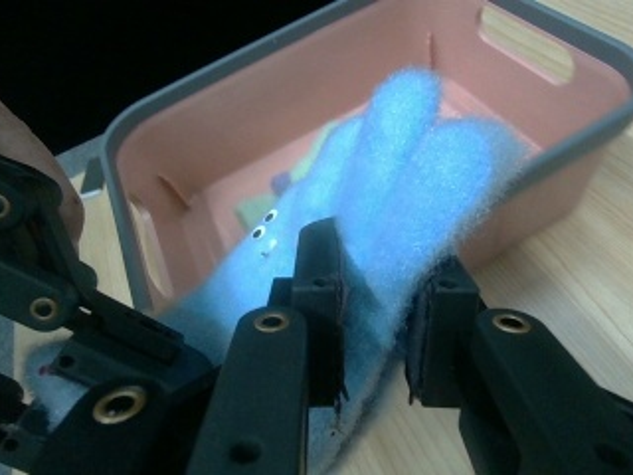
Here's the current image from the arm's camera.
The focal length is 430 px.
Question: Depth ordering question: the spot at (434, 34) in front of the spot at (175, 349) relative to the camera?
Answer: No.

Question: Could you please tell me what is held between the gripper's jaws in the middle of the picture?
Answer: It is a fuzzy blue item that looks like a soft glove.

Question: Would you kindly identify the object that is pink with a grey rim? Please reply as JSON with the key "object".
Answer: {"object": "plastic basket"}

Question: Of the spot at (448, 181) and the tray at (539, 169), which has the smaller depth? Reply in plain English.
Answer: The spot at (448, 181) is closer.

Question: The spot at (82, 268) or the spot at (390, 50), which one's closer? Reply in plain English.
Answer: the spot at (82, 268)

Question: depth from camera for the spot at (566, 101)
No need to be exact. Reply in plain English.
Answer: Maybe 25 centimetres.

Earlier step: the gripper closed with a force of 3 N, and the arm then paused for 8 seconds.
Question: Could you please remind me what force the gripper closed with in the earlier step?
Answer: The gripper closed with a force of 3 N.

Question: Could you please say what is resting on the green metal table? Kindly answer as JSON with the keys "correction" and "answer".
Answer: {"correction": "The table is not green metal; it has a light wood-grain surface.", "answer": "A plastic basket is resting on it."}

